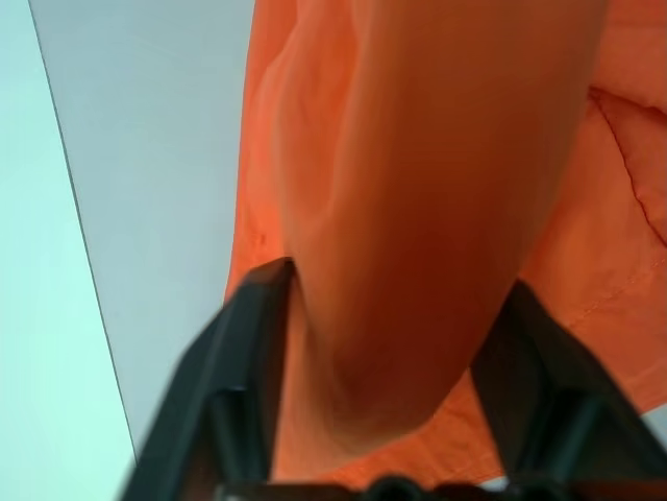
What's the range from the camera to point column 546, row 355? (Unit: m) 0.068
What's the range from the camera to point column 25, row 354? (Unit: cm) 30.2
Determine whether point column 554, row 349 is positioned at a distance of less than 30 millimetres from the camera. No.
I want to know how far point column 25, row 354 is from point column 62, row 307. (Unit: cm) 5.7
